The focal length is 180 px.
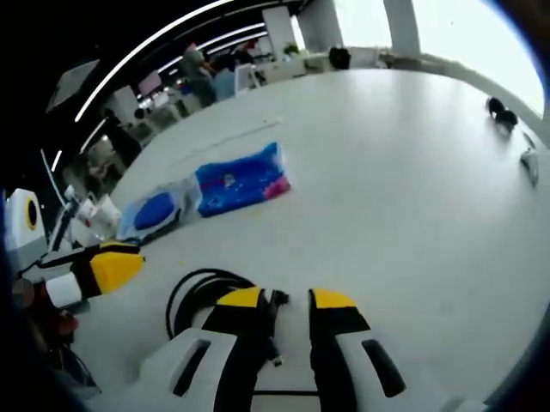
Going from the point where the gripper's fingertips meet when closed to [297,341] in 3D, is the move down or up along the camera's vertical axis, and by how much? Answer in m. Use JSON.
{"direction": "down", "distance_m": 0.051}

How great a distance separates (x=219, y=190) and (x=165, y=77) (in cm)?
362.1

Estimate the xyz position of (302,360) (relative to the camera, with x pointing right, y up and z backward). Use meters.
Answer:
(0.015, -0.119, -0.106)

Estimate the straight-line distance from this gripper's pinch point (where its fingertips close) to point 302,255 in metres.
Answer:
0.04

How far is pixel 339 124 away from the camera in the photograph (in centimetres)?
31.3

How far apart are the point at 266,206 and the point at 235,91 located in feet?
6.48

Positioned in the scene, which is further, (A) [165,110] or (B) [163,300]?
(A) [165,110]

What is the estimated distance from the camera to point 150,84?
195.2cm

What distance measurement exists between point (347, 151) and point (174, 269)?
29.2 cm

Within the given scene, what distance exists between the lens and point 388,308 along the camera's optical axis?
0.374ft

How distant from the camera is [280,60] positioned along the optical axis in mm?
2265

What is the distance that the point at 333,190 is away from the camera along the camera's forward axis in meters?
0.21

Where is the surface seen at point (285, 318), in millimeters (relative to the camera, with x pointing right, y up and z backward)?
(2, -92, -133)

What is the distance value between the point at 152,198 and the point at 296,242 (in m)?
0.30

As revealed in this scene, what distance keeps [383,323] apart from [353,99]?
49.1 cm

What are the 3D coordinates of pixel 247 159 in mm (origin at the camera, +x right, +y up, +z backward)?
(-50, 71, -247)

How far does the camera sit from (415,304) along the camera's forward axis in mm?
107

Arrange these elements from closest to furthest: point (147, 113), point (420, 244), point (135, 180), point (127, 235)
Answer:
point (420, 244) → point (127, 235) → point (135, 180) → point (147, 113)

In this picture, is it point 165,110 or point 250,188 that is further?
point 165,110

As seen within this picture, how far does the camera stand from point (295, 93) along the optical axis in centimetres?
52.9

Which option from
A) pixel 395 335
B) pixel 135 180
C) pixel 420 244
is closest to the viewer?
pixel 395 335

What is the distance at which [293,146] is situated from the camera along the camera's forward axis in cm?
29.5

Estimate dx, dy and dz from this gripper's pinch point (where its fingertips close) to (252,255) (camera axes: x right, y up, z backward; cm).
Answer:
(-4.3, 0.8, -5.4)

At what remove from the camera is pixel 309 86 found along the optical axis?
0.56 meters

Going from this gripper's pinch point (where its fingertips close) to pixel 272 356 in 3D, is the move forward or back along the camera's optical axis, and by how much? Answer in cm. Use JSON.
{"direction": "back", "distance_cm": 3.0}

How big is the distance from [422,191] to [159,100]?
12.341 feet

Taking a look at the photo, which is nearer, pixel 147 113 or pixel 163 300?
pixel 163 300
